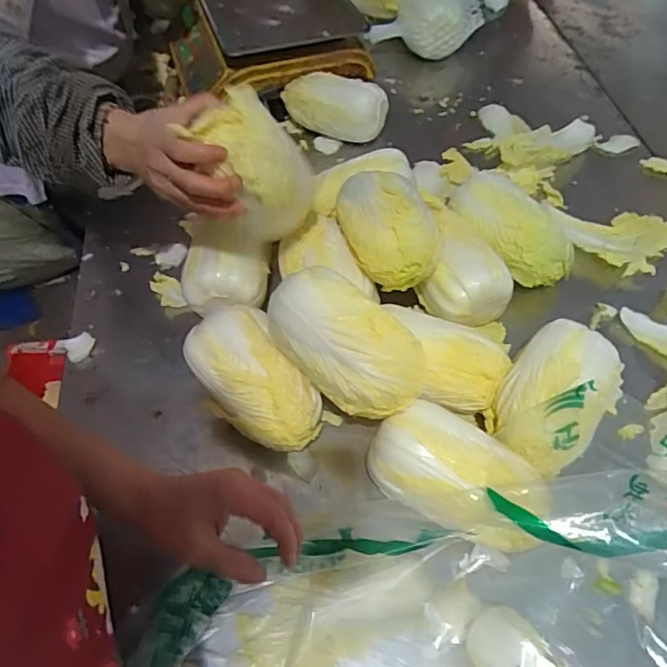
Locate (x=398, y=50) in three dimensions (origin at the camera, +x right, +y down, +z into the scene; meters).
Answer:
(0.132, -0.572, 1.064)

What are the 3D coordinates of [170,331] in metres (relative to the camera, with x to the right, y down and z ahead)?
(-0.211, -0.003, 0.682)

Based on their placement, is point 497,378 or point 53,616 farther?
point 497,378

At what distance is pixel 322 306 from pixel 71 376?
0.360m

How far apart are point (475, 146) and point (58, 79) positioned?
0.635 meters

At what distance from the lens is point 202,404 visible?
593mm

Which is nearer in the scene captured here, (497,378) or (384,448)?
(384,448)

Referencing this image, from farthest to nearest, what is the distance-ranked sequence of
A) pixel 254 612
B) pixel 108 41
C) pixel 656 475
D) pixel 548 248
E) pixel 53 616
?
pixel 108 41, pixel 548 248, pixel 254 612, pixel 656 475, pixel 53 616

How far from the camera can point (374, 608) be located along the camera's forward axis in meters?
0.483

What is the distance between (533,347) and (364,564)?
288 millimetres

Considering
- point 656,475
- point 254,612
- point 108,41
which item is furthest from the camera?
point 108,41

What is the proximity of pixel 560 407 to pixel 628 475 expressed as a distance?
83mm

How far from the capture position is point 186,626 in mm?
433

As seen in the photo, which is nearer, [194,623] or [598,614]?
[194,623]

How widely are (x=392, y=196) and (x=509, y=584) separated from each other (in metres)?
0.424

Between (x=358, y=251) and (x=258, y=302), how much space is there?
14.5cm

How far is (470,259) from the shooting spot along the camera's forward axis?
630 mm

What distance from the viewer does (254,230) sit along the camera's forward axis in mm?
600

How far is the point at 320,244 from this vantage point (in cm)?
63.9

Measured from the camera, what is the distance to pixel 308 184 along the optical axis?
53.1 centimetres

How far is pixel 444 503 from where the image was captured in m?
0.478

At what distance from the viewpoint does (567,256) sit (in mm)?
669

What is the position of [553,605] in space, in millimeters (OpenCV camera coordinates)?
(206, 254, 482)
